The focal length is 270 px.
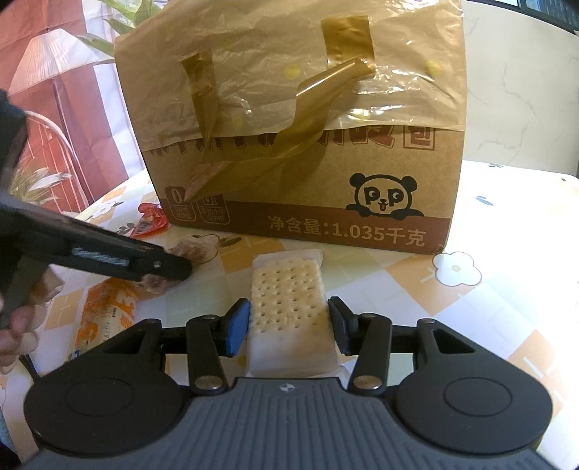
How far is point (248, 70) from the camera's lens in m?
0.16

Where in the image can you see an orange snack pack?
[105, 311]

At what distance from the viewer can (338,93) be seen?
0.13 m

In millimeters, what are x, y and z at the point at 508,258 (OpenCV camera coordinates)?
(181, 16, 168)

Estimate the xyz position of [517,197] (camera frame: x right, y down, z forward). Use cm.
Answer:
(27.4, -5.0, 23.4)

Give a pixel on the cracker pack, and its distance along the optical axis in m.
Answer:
(289, 307), 0.133 m

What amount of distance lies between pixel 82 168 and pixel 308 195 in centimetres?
55.2

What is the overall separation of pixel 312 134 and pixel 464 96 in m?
0.10

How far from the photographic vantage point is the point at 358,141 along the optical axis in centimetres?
16.4

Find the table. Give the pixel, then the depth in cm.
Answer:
(489, 325), 13.1 cm

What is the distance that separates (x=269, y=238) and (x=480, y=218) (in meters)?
0.21

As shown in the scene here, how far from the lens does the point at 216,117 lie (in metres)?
0.19

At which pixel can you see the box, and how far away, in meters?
(361, 202), 0.190 meters

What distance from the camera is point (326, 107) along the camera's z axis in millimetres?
141

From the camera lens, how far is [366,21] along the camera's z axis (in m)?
0.11

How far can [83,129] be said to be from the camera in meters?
0.43

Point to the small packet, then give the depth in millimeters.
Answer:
(192, 251), 242 millimeters

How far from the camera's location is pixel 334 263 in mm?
208

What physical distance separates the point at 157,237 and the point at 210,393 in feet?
0.91

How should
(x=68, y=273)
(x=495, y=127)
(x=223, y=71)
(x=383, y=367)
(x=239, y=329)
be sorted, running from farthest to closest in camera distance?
(x=495, y=127) → (x=68, y=273) → (x=223, y=71) → (x=239, y=329) → (x=383, y=367)

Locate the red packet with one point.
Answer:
[149,220]

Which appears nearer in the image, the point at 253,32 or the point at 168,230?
the point at 253,32

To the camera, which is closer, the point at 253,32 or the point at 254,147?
the point at 253,32
